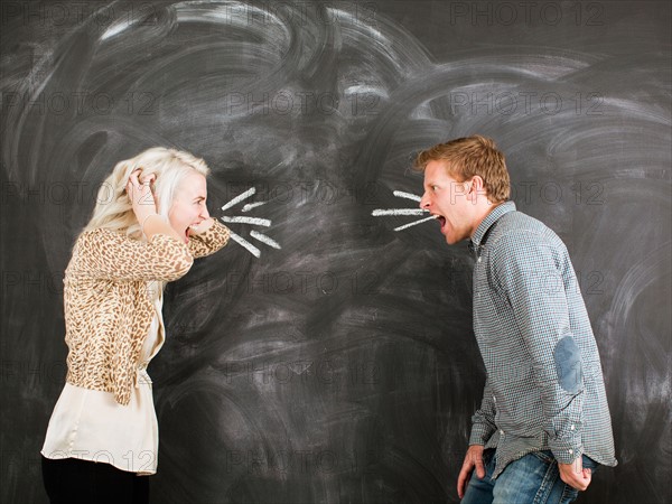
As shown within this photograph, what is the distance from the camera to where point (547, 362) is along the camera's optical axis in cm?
177

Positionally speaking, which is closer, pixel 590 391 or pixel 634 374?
pixel 590 391

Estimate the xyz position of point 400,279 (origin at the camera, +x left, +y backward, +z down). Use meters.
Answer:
(-0.22, -2.60, 0.09)

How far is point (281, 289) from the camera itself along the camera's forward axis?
262cm

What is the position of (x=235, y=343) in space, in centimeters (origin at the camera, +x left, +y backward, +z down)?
(34, -263, 31)

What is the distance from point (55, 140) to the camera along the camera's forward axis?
269cm

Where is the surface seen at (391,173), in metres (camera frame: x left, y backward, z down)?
(-0.19, -2.60, -0.27)

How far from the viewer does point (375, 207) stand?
103 inches

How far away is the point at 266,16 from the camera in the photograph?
265cm

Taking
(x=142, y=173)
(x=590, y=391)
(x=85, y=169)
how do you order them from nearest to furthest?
(x=590, y=391), (x=142, y=173), (x=85, y=169)

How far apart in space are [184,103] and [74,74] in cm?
41

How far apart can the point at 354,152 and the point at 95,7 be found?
1055mm

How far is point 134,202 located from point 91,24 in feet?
2.90

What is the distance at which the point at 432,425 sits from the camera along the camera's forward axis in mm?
2574

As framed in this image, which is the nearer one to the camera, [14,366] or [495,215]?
[495,215]

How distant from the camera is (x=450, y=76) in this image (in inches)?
103

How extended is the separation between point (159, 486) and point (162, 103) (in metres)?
1.32

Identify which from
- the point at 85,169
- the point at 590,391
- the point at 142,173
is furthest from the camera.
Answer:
the point at 85,169

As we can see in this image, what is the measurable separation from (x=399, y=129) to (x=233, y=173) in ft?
1.93

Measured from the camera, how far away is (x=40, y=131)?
2695 millimetres

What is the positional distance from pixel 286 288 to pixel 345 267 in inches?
8.5

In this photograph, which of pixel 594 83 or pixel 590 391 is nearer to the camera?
pixel 590 391

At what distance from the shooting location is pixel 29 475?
266 centimetres
